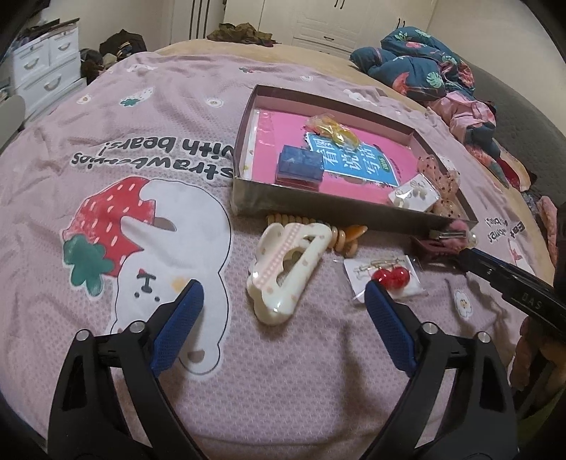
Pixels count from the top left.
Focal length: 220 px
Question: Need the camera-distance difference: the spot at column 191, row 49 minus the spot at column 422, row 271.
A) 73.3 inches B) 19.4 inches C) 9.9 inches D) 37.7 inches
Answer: B

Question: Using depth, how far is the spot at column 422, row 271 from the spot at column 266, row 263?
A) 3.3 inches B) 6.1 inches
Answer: B

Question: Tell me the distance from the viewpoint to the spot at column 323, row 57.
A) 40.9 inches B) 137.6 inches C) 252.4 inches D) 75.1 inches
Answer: A

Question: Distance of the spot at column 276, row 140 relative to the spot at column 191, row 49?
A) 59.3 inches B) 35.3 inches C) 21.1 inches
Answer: B

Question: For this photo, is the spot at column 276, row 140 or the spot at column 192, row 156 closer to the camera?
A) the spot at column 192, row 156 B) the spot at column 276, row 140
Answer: A

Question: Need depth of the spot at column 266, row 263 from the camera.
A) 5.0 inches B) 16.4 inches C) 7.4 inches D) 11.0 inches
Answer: A

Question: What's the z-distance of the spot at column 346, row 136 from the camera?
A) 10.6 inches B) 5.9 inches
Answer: A

